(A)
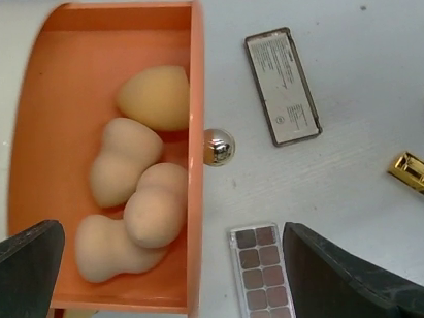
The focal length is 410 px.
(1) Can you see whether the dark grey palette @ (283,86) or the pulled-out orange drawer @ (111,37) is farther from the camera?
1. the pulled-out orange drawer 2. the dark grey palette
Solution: 2
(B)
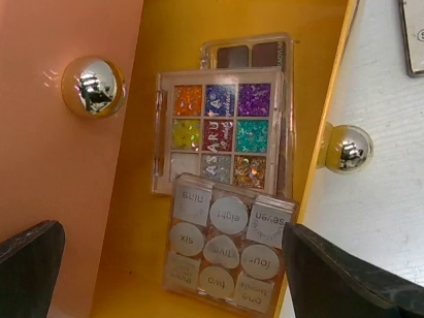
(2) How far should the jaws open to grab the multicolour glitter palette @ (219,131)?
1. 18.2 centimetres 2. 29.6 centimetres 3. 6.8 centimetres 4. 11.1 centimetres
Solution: 3
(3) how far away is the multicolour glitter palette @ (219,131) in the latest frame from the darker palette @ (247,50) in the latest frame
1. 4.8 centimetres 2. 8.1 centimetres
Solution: 1
